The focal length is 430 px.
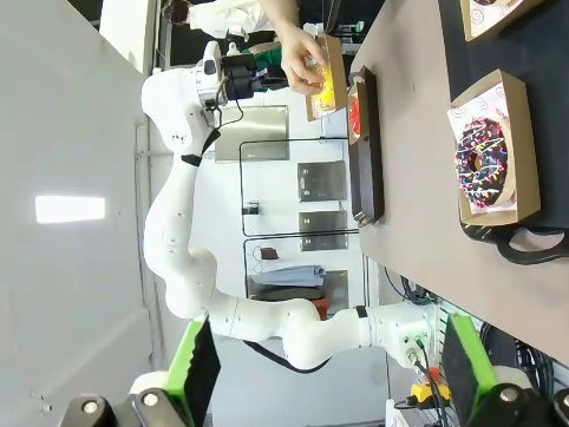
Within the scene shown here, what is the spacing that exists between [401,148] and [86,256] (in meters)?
2.760

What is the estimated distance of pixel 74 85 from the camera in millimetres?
2834

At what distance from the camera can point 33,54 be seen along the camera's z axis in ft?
7.370

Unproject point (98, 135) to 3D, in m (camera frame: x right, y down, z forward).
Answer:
(-1.524, -0.628, 3.240)

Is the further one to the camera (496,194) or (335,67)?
(335,67)

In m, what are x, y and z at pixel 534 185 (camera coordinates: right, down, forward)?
(0.225, -0.025, 0.341)

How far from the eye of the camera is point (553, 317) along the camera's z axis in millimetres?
332

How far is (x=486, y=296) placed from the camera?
1.532 ft

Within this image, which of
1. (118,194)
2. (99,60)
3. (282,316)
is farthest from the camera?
(118,194)

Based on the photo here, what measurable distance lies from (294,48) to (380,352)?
4.204 metres

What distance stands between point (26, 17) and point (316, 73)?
2.363 m

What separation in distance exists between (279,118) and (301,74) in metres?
3.798

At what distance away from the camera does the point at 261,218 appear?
14.480 ft

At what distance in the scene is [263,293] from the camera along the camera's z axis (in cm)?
427.5

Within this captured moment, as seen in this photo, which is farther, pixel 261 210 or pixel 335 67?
pixel 261 210

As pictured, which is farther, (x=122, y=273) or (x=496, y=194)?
(x=122, y=273)

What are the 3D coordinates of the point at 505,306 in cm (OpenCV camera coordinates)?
(24.4, 10.4, 42.4)

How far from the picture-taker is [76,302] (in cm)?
269.6

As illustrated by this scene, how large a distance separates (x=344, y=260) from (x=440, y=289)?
3.876 metres

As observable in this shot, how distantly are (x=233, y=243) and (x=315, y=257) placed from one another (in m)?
0.871

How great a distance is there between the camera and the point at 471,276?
513 millimetres

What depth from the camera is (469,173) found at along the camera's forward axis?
413 millimetres

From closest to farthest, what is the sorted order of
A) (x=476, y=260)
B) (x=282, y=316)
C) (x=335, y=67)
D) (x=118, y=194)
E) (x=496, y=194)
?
(x=496, y=194) → (x=476, y=260) → (x=335, y=67) → (x=282, y=316) → (x=118, y=194)
